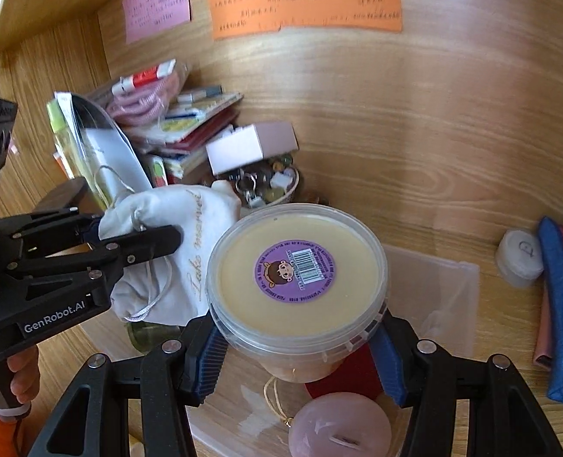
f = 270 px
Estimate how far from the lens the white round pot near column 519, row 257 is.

roughly 19.2 centimetres

